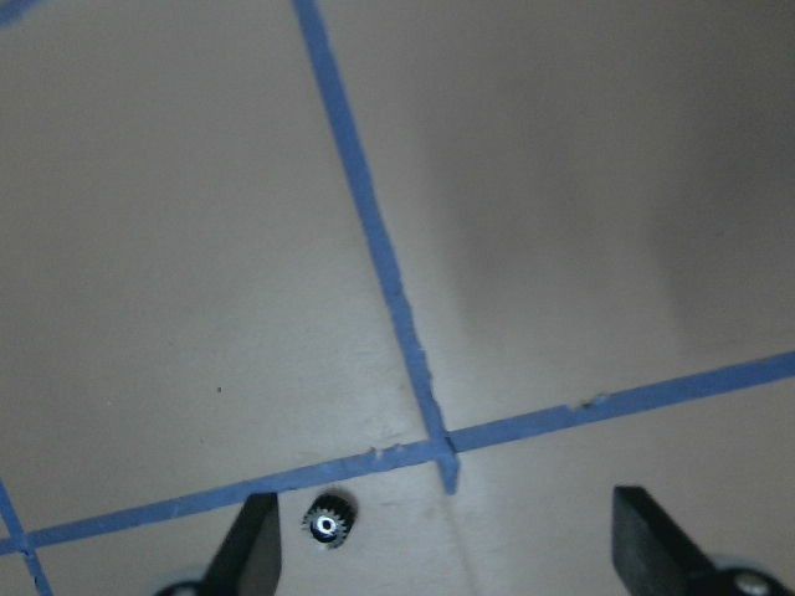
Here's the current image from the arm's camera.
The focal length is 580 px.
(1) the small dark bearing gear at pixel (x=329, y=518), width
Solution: About 0.022 m.
